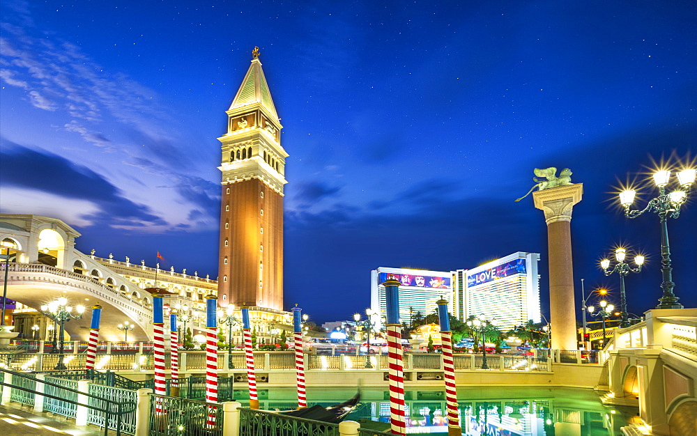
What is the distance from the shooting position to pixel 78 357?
26.5 meters

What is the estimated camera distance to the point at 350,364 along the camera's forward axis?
103 feet

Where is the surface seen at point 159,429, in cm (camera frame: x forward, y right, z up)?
(1106, -425, -475)

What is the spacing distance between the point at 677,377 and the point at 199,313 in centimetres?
5792

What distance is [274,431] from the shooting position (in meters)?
9.13

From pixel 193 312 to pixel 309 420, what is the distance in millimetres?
55792

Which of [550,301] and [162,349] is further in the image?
[550,301]

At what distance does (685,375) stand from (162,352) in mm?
13950

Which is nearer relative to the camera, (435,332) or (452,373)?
(452,373)

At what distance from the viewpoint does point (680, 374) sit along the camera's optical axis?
10.8m

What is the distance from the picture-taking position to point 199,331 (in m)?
59.0

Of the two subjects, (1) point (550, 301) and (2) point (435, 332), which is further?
(2) point (435, 332)

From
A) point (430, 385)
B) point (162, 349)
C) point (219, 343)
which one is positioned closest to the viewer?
point (162, 349)

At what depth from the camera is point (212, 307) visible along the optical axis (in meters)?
17.5

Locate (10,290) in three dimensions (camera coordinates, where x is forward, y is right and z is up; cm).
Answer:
(4297, -2951, -629)

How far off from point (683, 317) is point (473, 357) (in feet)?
69.3

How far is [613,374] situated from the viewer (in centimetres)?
2541

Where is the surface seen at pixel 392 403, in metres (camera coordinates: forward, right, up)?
(11.05, 0.98, -4.17)

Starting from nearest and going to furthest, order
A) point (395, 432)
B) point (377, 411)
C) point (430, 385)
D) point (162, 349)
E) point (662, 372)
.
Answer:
point (395, 432) → point (662, 372) → point (162, 349) → point (377, 411) → point (430, 385)

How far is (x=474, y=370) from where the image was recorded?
31.8 m

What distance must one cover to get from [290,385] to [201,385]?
428 inches

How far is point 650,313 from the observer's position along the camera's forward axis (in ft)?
46.4

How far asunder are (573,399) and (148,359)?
79.1 feet
